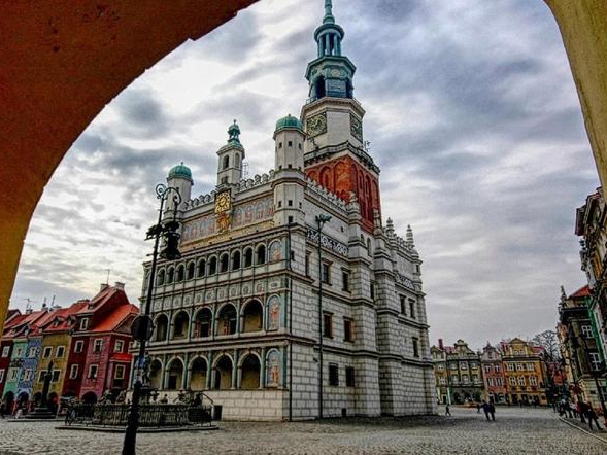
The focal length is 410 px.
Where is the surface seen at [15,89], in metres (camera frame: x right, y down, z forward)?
(-1.47, -0.71, 2.09)

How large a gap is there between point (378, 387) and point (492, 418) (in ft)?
31.7

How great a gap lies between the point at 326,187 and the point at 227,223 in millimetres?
9508

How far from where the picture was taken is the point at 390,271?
36344 millimetres

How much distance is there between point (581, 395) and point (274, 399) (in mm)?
42796

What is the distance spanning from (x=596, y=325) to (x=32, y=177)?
47351 mm

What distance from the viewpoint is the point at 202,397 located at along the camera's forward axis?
1018 inches

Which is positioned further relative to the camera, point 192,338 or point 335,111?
point 335,111

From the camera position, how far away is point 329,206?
3237 cm

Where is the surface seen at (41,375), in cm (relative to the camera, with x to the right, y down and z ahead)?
(-2674, 1510, 4160)

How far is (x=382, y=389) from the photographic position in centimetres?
3266

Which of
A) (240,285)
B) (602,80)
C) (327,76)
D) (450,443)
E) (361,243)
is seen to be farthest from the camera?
(327,76)

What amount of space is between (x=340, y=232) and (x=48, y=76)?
31.4 m

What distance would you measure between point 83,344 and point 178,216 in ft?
61.3

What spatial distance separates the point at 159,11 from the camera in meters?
2.31

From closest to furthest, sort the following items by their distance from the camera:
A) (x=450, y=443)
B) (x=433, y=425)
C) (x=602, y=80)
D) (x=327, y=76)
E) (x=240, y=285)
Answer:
1. (x=602, y=80)
2. (x=450, y=443)
3. (x=433, y=425)
4. (x=240, y=285)
5. (x=327, y=76)

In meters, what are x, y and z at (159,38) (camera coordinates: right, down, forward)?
(-0.87, -1.14, 2.45)

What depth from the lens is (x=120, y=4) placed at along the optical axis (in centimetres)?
214

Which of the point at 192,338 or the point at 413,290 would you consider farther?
the point at 413,290

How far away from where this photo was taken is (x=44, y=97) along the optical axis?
223cm

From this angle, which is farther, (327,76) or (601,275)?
(327,76)

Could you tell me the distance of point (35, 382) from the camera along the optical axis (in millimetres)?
41439

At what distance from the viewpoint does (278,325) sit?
25001 millimetres
